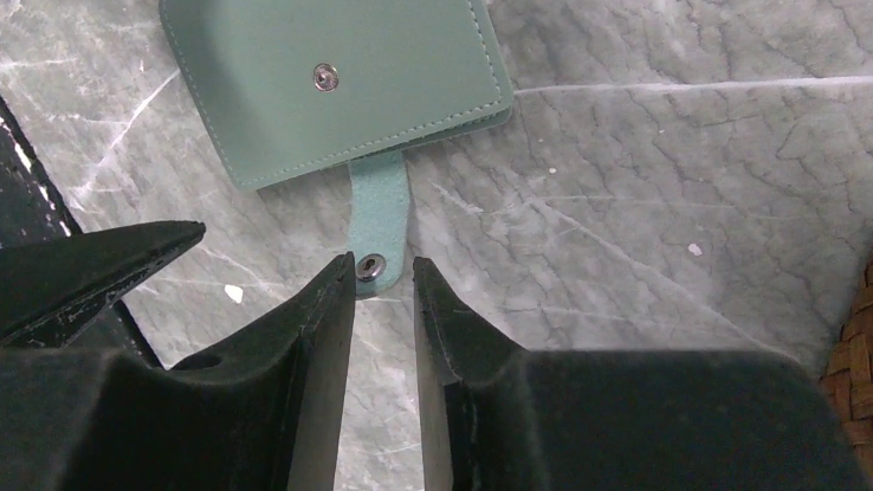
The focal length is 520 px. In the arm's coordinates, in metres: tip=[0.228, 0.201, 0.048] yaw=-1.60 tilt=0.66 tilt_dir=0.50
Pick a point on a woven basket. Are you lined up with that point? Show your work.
Woven basket: pixel (857, 381)
Spot straight below the gripper: (426, 224)
Gap right in the image ≈ 0.125 m
Gap up in the image ≈ -0.021 m
Image right, in the arm's axes = (cos(yaw), sin(yaw)) = (cos(-1.60), sin(-1.60)) = (-0.029, -1.000)
Image up, in the arm's axes = (-sin(yaw), cos(yaw)) = (1.000, -0.029)
Move = gap right × image right + gap up × image up = 0.125 × (-0.029, -1.000) + (-0.021) × (1.000, -0.029) = (-0.025, -0.124) m
Target = tip + move = (0.228, 0.201) + (-0.025, -0.124) = (0.203, 0.077) m
Length of the move = √((-0.025)² + (-0.124)²) = 0.126 m
Lined up (within 0.02 m)? 0.126 ≥ 0.02, so no
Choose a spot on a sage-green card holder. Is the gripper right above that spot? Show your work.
Sage-green card holder: pixel (330, 34)
Spot straight below the gripper: (426, 224)
Gap right in the image ≈ -0.023 m
Gap up in the image ≈ 0.064 m
Image right, in the arm's axes = (cos(yaw), sin(yaw)) = (cos(-1.60), sin(-1.60)) = (-0.029, -1.000)
Image up, in the arm's axes = (-sin(yaw), cos(yaw)) = (1.000, -0.029)
Move = gap right × image right + gap up × image up = -0.023 × (-0.029, -1.000) + 0.064 × (1.000, -0.029) = (0.065, 0.021) m
Target = tip + move = (0.228, 0.201) + (0.065, 0.021) = (0.293, 0.222) m
Length of the move = √(0.065² + 0.021²) = 0.068 m
Lined up (within 0.02 m)? 0.068 ≥ 0.02, so no
